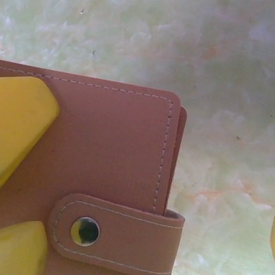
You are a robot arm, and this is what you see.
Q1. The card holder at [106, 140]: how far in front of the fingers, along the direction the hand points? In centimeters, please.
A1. I'd say 1.8 centimeters.

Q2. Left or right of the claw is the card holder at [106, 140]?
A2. The card holder at [106, 140]? left.

